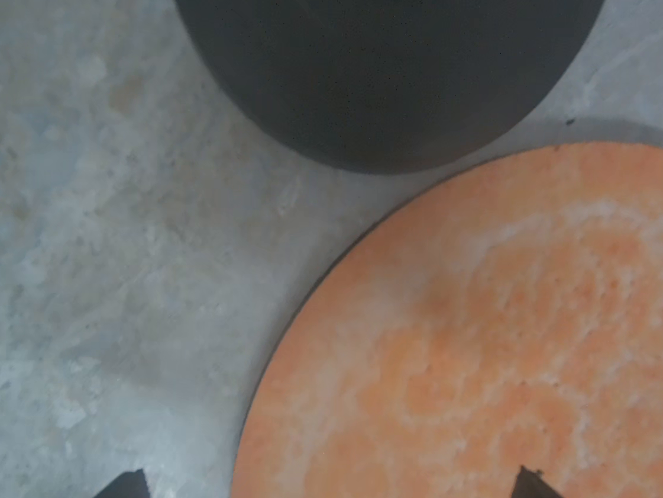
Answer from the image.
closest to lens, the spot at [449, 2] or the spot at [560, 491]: the spot at [449, 2]
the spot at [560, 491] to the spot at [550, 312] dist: 56 mm
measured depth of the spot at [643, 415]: 124 mm
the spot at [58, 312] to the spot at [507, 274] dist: 123 mm
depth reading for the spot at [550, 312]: 115 mm
